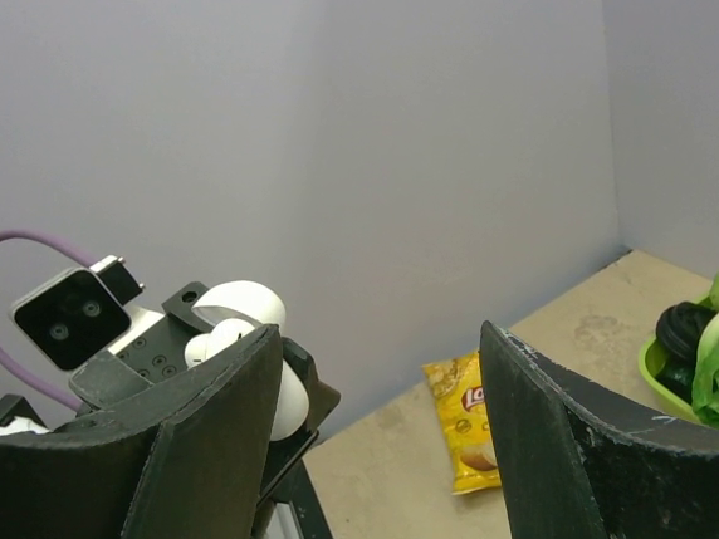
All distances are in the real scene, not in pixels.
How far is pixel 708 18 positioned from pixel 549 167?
28.0 cm

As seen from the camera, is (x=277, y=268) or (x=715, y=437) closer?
(x=715, y=437)

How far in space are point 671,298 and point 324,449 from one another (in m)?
0.604

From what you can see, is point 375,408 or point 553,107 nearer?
point 553,107

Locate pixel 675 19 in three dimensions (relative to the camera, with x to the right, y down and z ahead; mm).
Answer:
(418, -331, 630)

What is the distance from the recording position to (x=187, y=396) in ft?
0.294

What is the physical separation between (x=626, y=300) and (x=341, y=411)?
0.510 m

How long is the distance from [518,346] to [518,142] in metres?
0.705

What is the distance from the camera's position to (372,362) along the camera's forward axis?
81.1cm

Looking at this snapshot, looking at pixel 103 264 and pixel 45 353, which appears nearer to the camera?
pixel 45 353

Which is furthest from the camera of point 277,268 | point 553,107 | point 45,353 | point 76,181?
point 553,107

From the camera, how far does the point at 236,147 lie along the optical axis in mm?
613

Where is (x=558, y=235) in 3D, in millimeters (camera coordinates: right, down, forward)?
(353, -60, 859)

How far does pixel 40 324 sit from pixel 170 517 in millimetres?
210

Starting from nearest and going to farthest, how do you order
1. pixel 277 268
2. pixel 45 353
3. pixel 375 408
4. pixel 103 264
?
pixel 45 353
pixel 103 264
pixel 277 268
pixel 375 408

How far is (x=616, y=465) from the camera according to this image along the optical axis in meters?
0.059

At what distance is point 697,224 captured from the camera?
745 millimetres

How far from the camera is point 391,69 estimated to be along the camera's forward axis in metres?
0.644

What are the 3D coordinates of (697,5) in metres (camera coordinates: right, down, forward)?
(0.424, -0.332, 0.598)

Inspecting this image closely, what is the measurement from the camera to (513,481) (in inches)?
4.22

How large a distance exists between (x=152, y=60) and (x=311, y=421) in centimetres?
49.3

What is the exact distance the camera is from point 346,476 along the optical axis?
0.722 metres

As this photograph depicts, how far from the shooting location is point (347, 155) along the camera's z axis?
666mm
